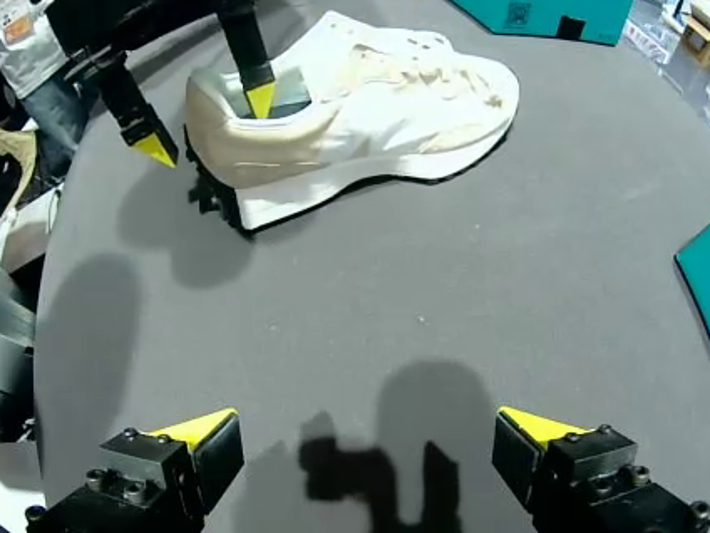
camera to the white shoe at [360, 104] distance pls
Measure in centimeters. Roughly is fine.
22cm
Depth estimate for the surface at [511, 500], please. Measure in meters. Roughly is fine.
0.17m
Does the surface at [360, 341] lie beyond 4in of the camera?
yes
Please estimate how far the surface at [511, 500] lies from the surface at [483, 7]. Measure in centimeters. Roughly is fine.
61cm
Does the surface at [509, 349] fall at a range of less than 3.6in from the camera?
no
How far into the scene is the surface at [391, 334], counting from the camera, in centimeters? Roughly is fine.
23cm
